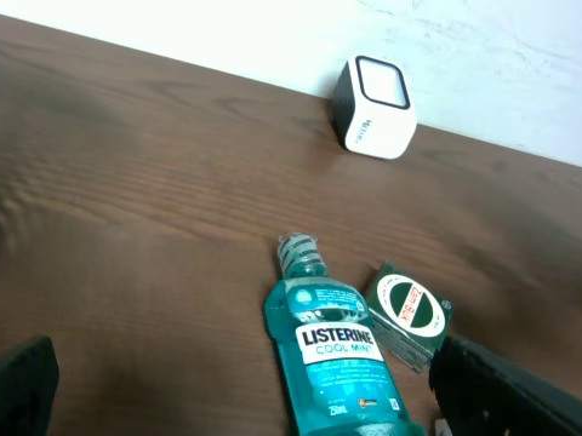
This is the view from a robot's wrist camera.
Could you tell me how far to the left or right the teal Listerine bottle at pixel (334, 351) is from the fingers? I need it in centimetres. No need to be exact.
6 right

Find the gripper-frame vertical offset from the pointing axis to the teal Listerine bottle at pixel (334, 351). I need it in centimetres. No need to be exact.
10 down

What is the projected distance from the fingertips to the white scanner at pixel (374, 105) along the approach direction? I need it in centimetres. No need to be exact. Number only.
41

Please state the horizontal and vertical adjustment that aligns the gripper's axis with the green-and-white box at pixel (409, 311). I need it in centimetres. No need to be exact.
13 right, then 12 down

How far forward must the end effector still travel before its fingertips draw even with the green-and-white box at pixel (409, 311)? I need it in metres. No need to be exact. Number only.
0.16

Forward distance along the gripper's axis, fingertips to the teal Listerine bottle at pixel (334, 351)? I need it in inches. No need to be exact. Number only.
4

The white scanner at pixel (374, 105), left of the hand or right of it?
right

